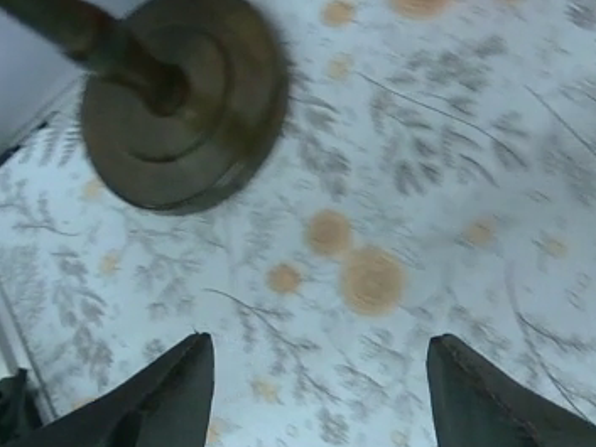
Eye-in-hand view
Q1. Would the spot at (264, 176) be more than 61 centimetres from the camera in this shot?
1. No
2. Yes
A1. 1

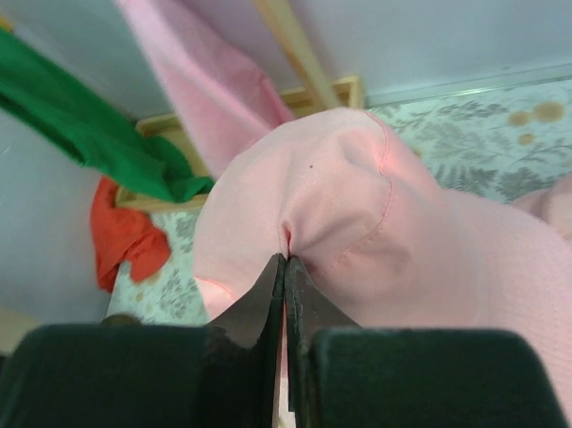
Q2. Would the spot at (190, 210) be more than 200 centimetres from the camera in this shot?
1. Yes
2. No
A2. 2

